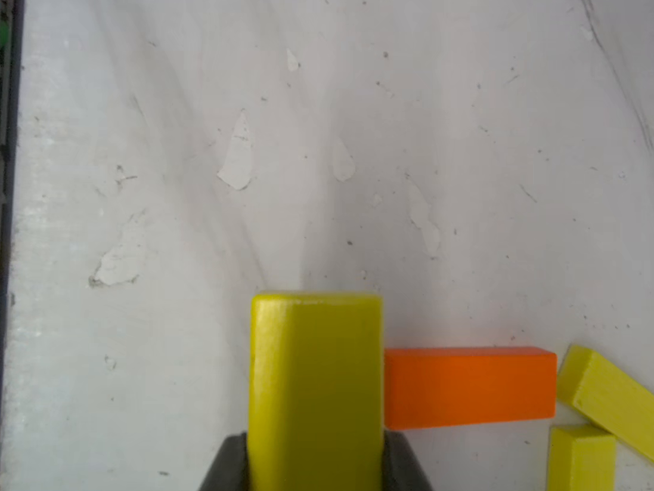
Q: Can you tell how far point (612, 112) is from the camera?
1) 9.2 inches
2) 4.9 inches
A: 1
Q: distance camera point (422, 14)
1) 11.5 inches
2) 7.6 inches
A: 2
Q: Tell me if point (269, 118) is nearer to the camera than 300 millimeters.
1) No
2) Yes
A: 2
